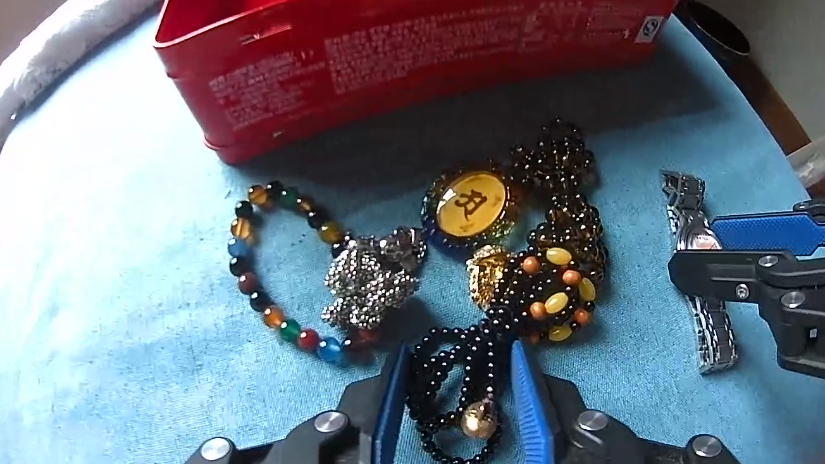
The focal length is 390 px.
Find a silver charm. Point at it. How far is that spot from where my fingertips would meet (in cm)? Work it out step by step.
Where the fingertips would meet: at (457, 349), depth ≈ 13.1 cm
Silver charm: at (369, 278), depth ≈ 11.9 cm
Forward = object depth - fingertip depth = 11.9 - 13.1 = -1.2 cm
Right of the fingertips ≈ -2.8 cm
Down from the fingertips ≈ -2.5 cm
Total distance = √(forward² + right² + down²) = √((-1.2)² + (-2.8)² + (-2.5)²) = 3.9 cm
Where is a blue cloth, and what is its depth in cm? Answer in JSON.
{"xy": [147, 295], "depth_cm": 12.2}
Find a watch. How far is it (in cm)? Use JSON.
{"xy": [685, 190], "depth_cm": 15.3}
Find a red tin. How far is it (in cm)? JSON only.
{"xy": [323, 1], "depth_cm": 10.1}
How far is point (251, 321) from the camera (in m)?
0.12
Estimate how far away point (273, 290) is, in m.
0.13
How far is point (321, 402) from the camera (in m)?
0.12
